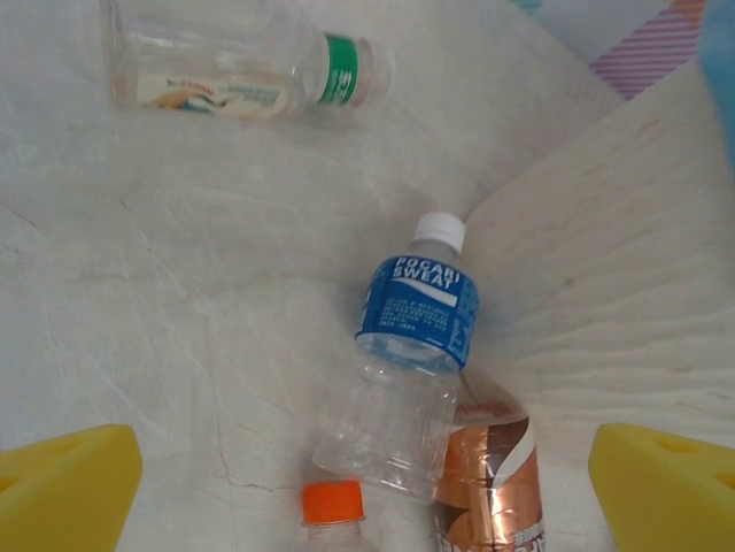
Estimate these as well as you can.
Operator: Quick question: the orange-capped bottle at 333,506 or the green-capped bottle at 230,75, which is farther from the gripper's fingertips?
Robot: the green-capped bottle
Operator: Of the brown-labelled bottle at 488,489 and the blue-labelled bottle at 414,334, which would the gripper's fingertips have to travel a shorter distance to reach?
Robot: the blue-labelled bottle
